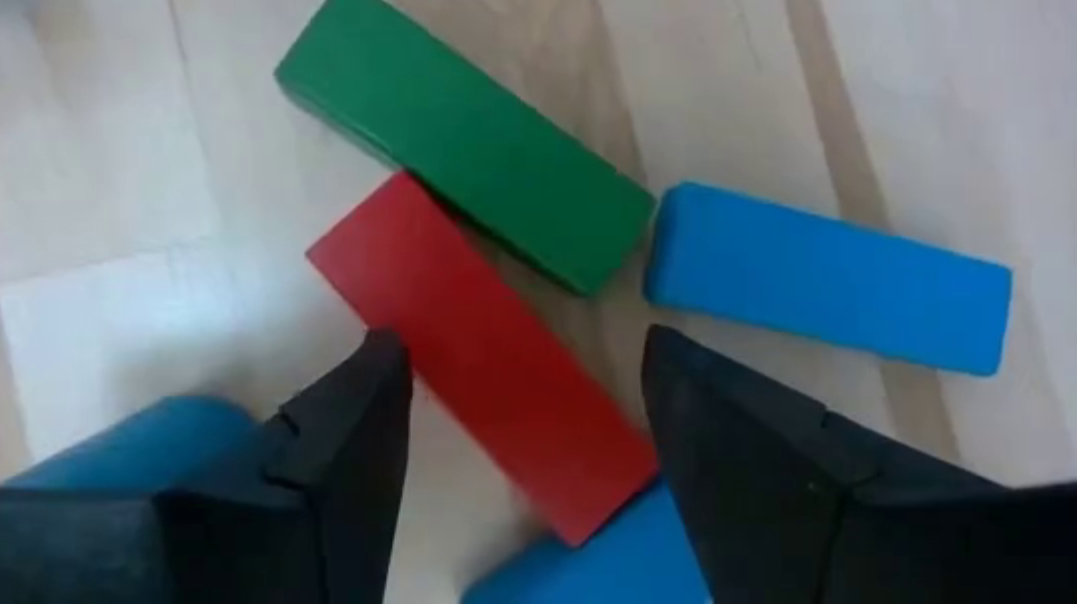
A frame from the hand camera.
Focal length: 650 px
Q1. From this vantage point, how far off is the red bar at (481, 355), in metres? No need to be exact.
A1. 0.12 metres

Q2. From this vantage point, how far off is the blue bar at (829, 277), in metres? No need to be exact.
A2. 0.13 metres

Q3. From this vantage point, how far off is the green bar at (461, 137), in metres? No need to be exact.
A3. 0.12 metres

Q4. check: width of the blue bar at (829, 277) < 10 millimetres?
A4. no

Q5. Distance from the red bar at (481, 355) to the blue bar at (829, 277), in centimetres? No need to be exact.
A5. 7 centimetres

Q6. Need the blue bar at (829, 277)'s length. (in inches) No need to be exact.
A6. 3 inches

